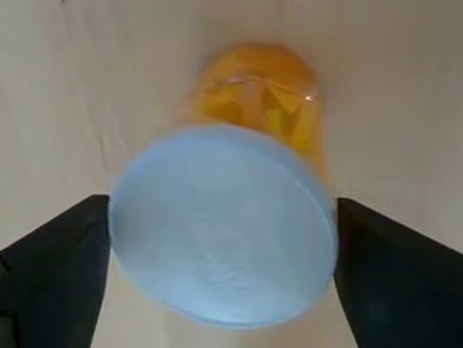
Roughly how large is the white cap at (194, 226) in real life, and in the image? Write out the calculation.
Actual size ≈ 4.2 cm
Edge pixels: (110, 226), (334, 226)
Size in the image = 334 − 110 = 224 px
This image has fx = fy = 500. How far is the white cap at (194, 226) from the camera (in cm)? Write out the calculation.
Distance from the camera = focal length × actual size / size in the image = 500 × 4.2 / 224 = 9.4 cm
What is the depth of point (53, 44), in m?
0.159
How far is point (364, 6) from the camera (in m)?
0.130
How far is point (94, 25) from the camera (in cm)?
15.3
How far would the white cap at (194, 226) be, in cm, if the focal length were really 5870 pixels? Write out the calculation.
Distance from the camera = focal length × actual size / size in the image = 5870 × 4.2 / 224 = 110.1 cm
